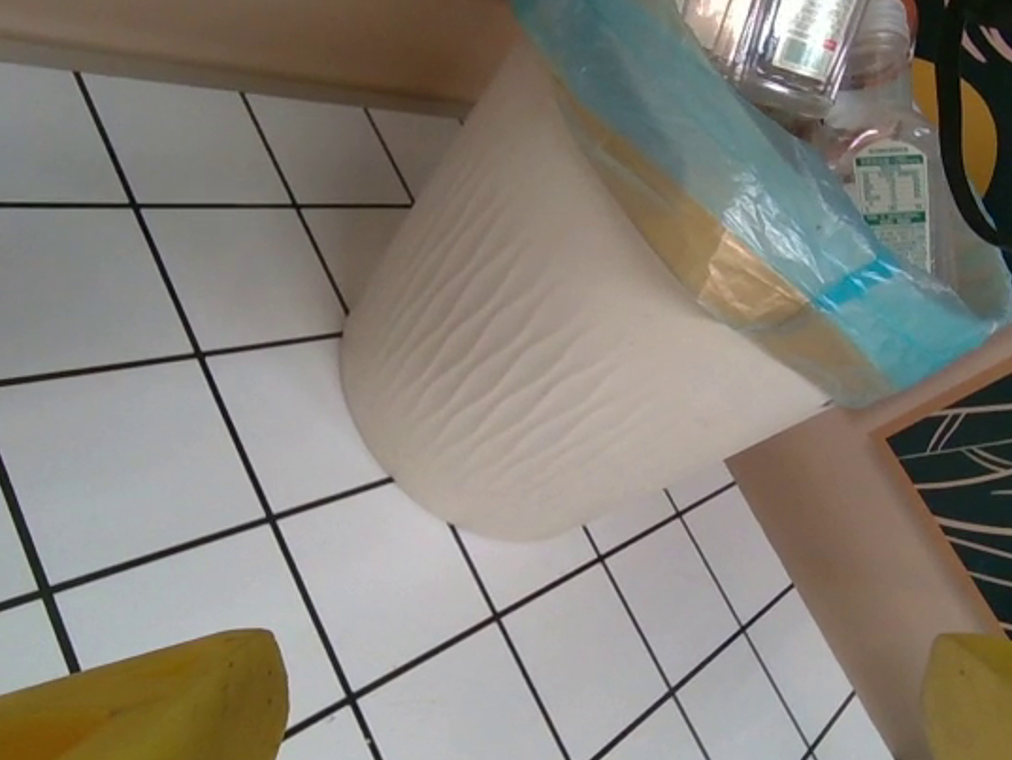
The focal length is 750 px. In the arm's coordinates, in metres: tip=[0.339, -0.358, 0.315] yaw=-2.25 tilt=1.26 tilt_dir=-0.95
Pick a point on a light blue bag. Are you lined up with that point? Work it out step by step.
Light blue bag: at (749, 185)
Going straight down, the gripper lands: below the picture
Gap right in the picture ≈ 0.070 m
Gap up in the picture ≈ 0.177 m
Picture right, in the arm's axes = (cos(yaw), sin(yaw)) = (cos(-2.25), sin(-2.25)) = (-0.628, -0.778)
Picture up, in the arm's axes = (-sin(yaw), cos(yaw)) = (0.778, -0.628)
Move = gap right · picture right + gap up · picture up = 0.070 · (-0.628, -0.778) + 0.177 · (0.778, -0.628) = (0.094, -0.166) m
Target = tip + move = (0.339, -0.358) + (0.094, -0.166) = (0.433, -0.524) m
Distance to move = √(0.094² + (-0.166)²) = 0.191 m
Lined up (within 0.02 m)? 0.191 ≥ 0.02, so no
